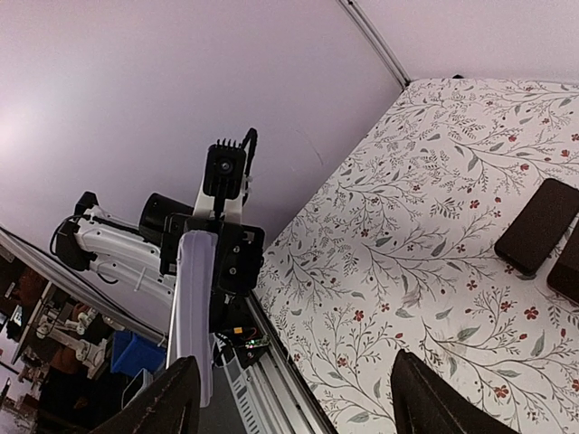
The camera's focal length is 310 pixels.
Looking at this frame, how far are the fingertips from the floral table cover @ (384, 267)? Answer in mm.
410 mm

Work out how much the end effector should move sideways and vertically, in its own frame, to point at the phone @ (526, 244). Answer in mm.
right by 298 mm, then down by 79 mm

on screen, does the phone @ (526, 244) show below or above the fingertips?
above

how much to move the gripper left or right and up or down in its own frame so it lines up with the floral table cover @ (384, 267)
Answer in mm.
right by 151 mm, then down by 189 mm

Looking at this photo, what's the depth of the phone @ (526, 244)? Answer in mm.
312 mm

